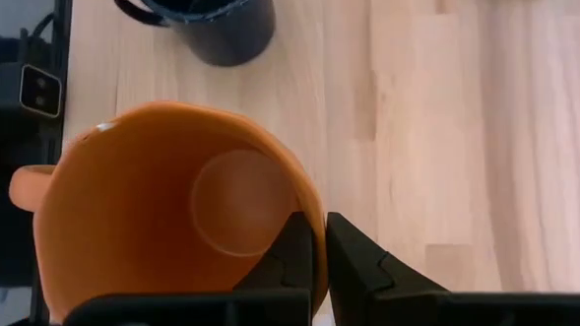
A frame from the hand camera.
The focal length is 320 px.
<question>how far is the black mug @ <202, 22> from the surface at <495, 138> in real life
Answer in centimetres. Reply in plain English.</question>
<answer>distance from the surface at <495, 138> to the black mug @ <202, 22> is roughly 29.9 centimeters</answer>
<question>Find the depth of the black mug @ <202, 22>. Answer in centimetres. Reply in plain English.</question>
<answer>Relative to the camera, the black mug @ <202, 22> sits at a depth of 21.7 centimeters.</answer>
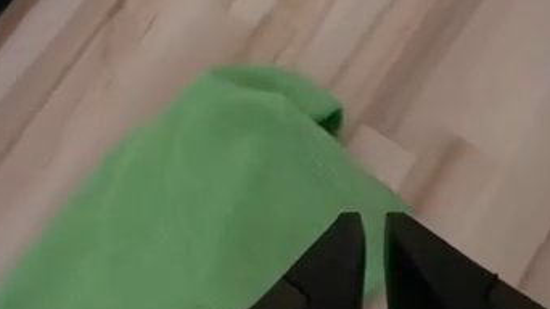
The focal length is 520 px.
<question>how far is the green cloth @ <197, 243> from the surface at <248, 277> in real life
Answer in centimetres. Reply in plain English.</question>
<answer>distance from the surface at <248, 277> to the green cloth @ <197, 243> is roughly 3.3 centimeters</answer>
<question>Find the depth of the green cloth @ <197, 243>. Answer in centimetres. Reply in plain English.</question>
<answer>Relative to the camera, the green cloth @ <197, 243> sits at a depth of 28.8 centimeters.</answer>
